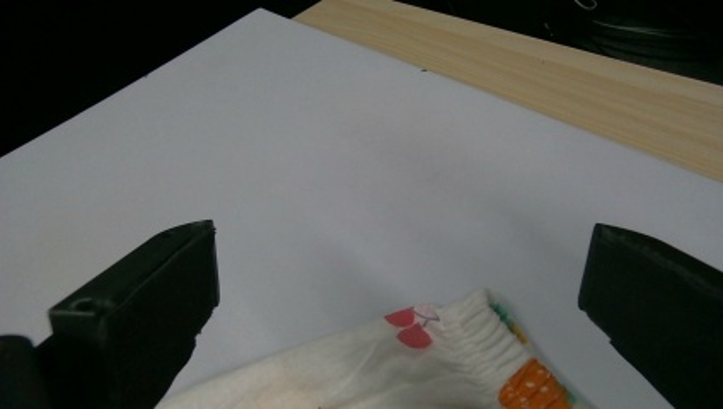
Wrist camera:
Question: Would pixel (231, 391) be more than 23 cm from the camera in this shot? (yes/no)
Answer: No.

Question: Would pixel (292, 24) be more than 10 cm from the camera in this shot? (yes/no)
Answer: Yes.

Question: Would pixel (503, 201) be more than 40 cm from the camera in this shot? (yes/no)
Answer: No.

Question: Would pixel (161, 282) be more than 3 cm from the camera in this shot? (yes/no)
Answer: Yes.

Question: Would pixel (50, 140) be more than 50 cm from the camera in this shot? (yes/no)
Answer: No.

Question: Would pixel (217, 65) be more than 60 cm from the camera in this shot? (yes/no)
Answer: No.

